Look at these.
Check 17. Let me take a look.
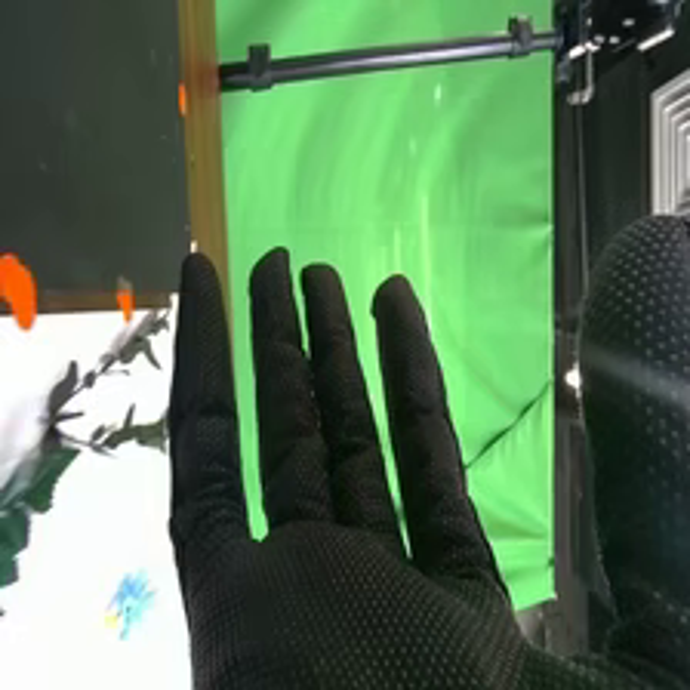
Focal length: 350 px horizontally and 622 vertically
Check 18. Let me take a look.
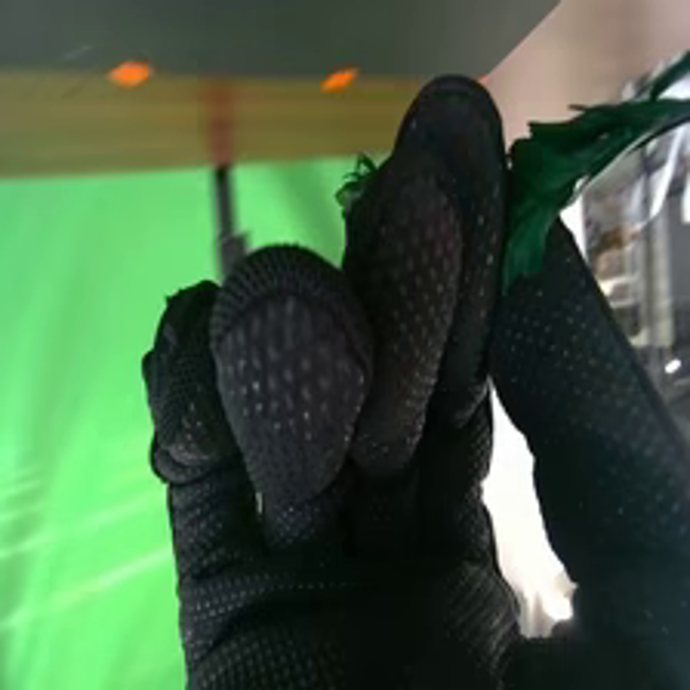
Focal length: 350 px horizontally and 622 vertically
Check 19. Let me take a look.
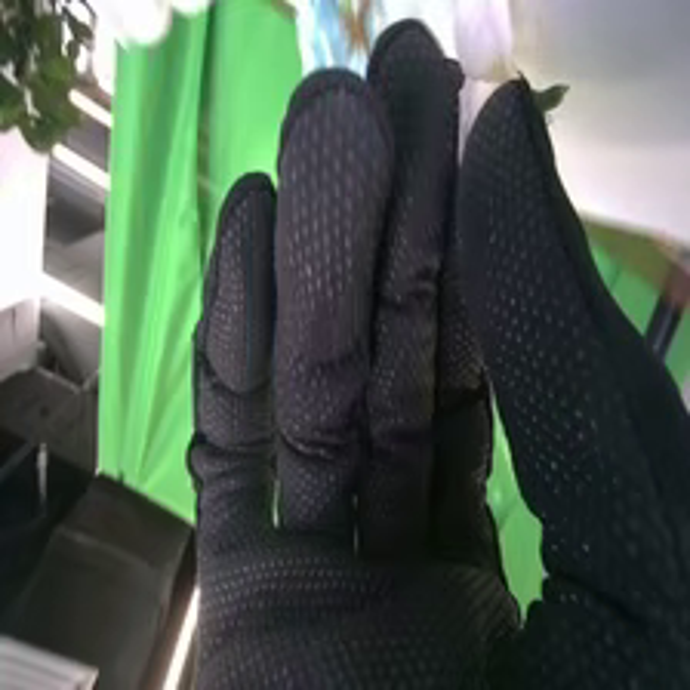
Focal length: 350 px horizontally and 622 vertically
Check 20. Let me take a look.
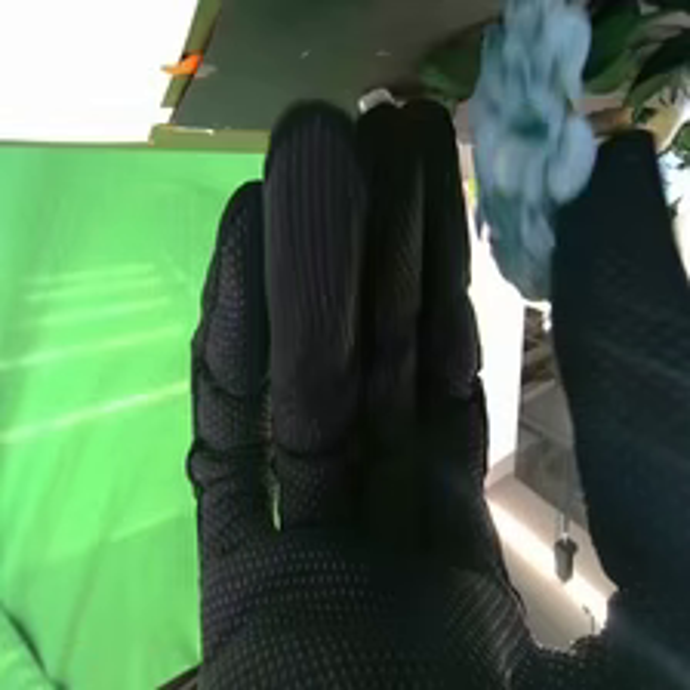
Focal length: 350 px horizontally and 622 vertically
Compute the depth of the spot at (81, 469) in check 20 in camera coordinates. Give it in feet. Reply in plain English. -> It's roughly 3.3 feet from the lens.
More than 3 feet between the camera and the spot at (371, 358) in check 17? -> Yes.
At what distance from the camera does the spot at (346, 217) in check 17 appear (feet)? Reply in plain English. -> It's 4.4 feet away.
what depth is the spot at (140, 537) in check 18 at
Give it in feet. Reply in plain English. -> I'd say 3.4 feet.
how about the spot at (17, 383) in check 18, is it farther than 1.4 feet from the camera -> Yes.
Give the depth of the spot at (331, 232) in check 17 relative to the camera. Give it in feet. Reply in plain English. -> 4.4 feet from the camera.
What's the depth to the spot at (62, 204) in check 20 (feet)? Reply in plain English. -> I'd estimate 3.1 feet.
